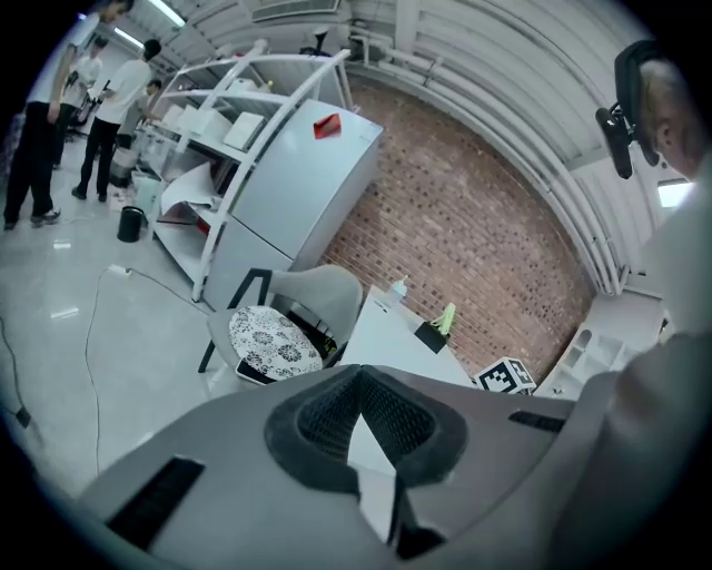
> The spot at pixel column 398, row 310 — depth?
103.9 cm
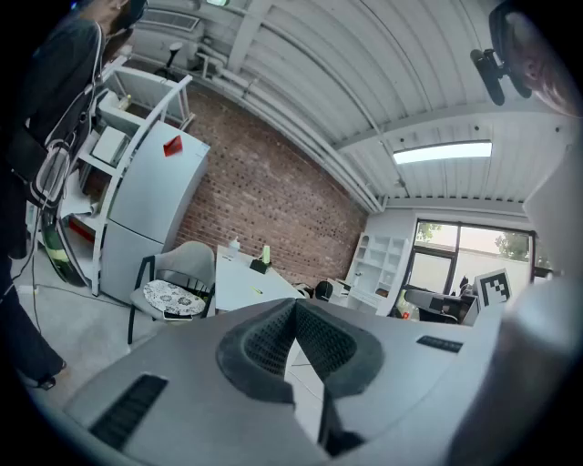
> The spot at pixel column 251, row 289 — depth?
71.4 cm
